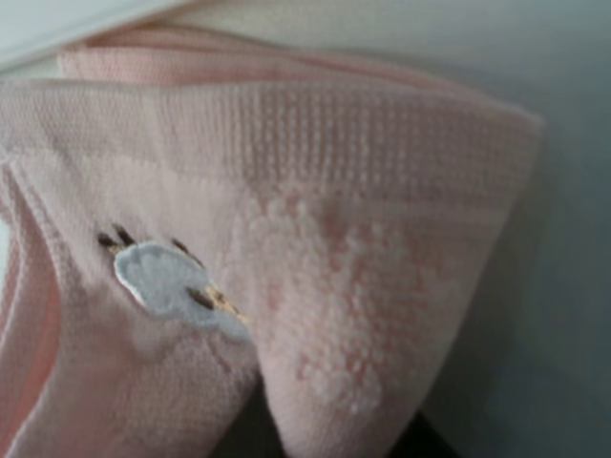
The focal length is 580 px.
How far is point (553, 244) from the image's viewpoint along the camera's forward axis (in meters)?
0.098

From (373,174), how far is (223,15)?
0.063 meters

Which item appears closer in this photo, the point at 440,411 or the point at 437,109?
the point at 437,109

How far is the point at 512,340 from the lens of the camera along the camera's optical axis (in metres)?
0.106

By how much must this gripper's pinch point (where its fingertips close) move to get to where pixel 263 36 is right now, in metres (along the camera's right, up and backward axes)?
(-0.012, 0.070, -0.001)

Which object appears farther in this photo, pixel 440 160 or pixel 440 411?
pixel 440 411

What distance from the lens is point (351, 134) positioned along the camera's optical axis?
84mm

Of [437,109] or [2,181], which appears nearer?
[437,109]

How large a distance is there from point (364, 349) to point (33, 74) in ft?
0.458

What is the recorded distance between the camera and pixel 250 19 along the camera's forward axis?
4.82 inches

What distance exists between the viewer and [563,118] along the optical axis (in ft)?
0.302

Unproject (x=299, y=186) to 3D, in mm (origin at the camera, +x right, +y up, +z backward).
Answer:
(-1, 7, -86)

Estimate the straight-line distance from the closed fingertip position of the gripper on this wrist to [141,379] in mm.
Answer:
38

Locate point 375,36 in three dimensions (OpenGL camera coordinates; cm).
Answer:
(1.3, 3.6, -10.8)

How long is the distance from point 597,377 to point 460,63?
58 millimetres

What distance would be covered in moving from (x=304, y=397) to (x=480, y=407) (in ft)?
0.132

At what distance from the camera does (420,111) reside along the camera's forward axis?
84 millimetres

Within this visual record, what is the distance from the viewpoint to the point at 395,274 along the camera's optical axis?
0.280 feet

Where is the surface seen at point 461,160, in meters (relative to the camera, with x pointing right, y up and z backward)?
(0.023, 0.010, -0.087)

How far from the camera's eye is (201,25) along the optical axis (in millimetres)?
130

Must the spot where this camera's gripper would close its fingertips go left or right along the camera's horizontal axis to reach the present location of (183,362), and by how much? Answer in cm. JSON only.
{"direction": "left", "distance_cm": 2.8}

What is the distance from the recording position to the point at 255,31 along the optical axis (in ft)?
0.401

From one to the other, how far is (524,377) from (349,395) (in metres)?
0.037

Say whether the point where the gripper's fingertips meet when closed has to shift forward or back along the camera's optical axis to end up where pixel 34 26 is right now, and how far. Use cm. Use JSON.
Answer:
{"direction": "forward", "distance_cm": 4.7}
